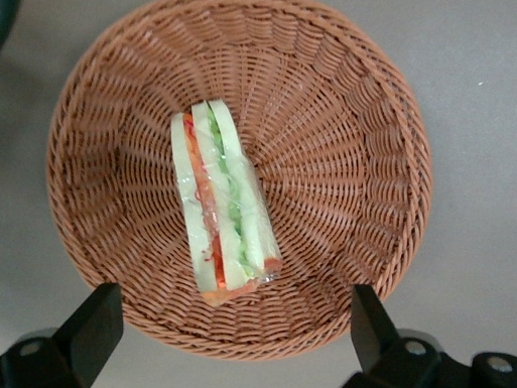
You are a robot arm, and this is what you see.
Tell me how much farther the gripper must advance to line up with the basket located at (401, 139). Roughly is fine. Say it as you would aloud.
thirteen centimetres
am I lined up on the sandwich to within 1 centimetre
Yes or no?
no
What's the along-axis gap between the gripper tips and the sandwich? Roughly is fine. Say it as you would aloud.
nine centimetres
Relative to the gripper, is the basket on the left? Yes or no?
no
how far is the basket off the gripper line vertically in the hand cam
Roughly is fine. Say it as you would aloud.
five centimetres up
